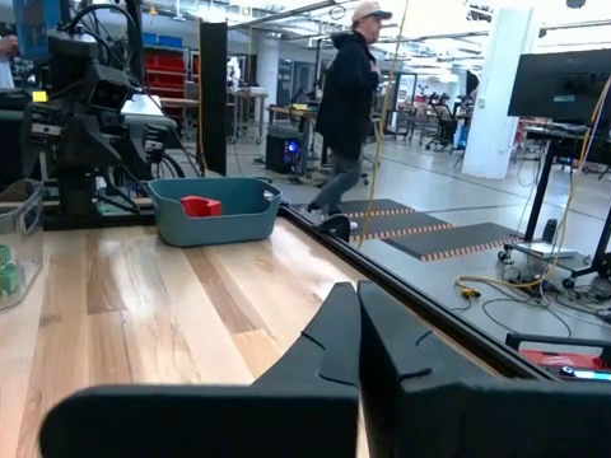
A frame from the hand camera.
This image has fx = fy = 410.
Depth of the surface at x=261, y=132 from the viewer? It's 623.0 cm away.
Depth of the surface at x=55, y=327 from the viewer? It's 41.3 cm away.
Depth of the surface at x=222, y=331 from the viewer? It's 43.5 cm away.
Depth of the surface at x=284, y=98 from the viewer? It's 604.3 cm away.
